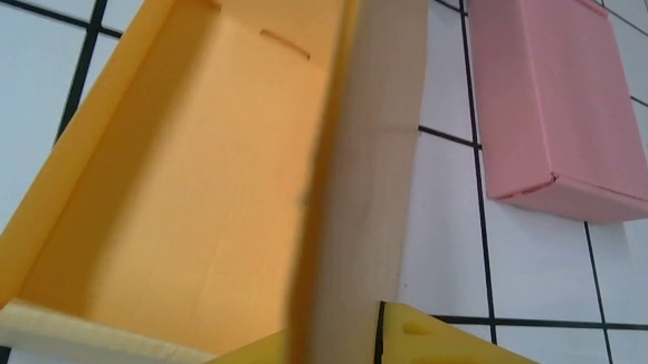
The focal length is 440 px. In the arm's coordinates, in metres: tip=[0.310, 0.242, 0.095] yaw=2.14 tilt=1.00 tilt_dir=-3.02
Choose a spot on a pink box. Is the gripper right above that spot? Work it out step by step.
Pink box: at (563, 155)
Going straight down, the gripper lands at: (235, 346)
Offset right in the picture ~ 0.153 m
Offset up in the picture ~ 0.092 m
Picture right, in the arm's axes = (cos(yaw), sin(yaw)) = (cos(2.14), sin(2.14)) = (-0.539, 0.842)
Picture up, in the arm's axes = (-sin(yaw), cos(yaw)) = (-0.842, -0.539)
Move = offset right * picture right + offset up * picture up = 0.153 * (-0.539, 0.842) + 0.092 * (-0.842, -0.539) = (-0.160, 0.079) m
New position = tip + move = (0.310, 0.242) + (-0.160, 0.079) = (0.150, 0.321) m
Distance to move = sqrt((-0.160)**2 + 0.079**2) = 0.178 m
Lined up (within 0.02 m)? 0.178 >= 0.02, so no
